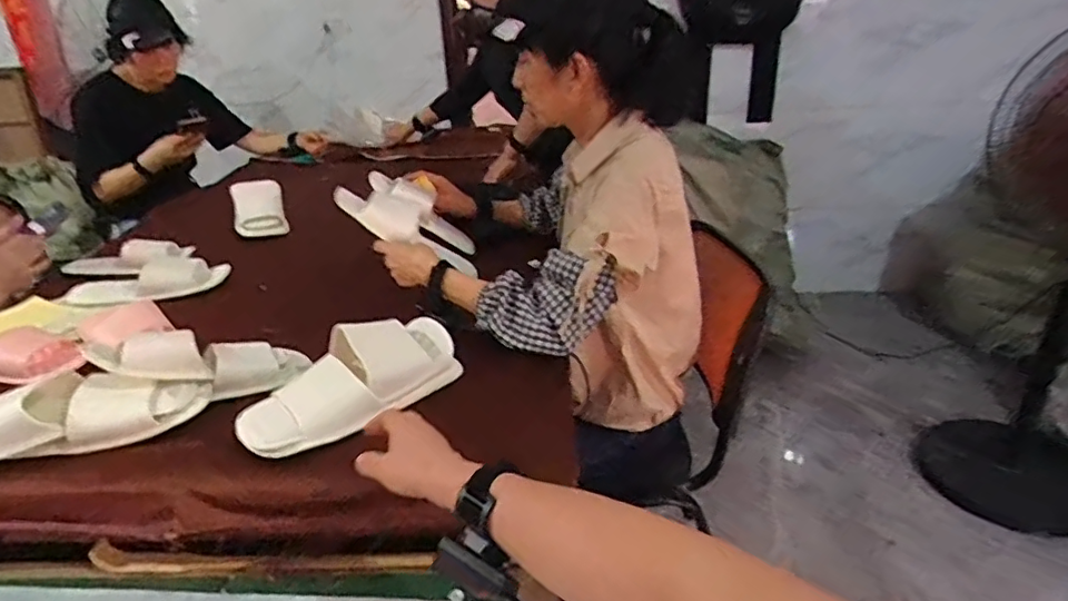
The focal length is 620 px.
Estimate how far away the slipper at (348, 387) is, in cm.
76.2
